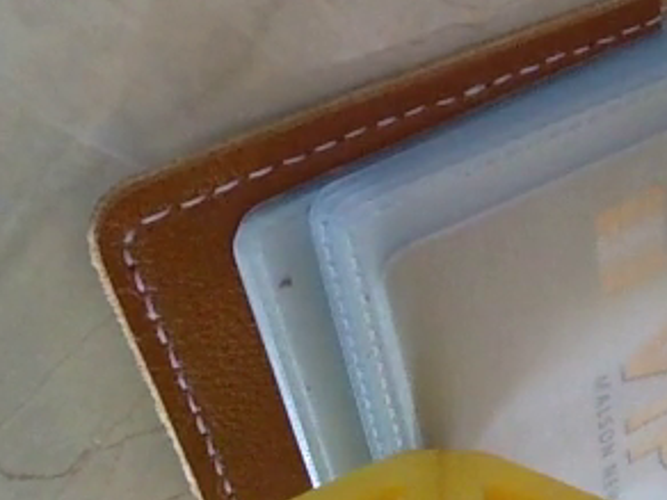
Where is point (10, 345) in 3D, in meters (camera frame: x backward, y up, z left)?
(-0.082, -0.008, 0.028)

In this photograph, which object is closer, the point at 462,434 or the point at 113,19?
the point at 113,19

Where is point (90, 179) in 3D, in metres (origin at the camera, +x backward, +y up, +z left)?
(-0.076, 0.006, 0.020)

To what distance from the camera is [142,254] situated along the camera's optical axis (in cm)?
7.9

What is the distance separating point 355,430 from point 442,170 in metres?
0.030

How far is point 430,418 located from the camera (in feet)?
0.296

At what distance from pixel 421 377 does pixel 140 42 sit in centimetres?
4.0

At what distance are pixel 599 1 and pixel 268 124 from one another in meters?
0.035

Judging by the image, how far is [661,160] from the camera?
0.287 ft

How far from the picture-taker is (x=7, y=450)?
8.8cm

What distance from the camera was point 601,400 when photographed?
101 millimetres

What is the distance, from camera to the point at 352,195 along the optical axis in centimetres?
7.7

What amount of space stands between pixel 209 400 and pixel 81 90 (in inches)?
1.26

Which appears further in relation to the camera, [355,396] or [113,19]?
[355,396]

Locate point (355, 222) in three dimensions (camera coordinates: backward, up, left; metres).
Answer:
(-0.077, 0.002, -0.002)

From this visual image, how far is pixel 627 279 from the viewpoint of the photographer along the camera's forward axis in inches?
3.67

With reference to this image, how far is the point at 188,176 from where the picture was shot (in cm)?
7.7

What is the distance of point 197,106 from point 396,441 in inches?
1.54

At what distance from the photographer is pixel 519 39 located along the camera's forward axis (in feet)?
0.270
